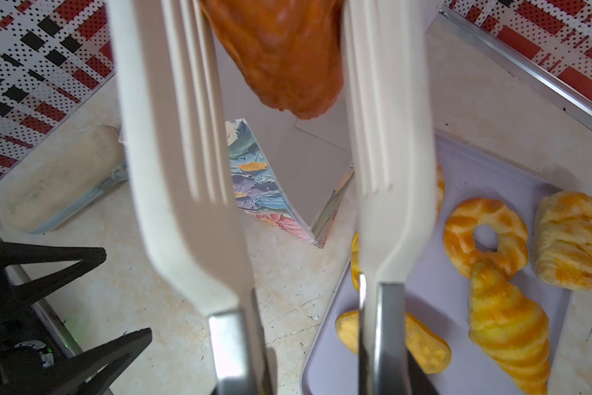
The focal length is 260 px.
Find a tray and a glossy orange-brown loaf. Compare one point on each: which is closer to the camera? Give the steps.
Tray: pixel (476, 388), depth: about 32.0 cm
Glossy orange-brown loaf: pixel (507, 318), depth: about 28.5 cm
Depths: 28.5 < 32.0
Answer: glossy orange-brown loaf
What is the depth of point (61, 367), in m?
0.153
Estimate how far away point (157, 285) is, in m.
0.369
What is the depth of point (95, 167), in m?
0.364
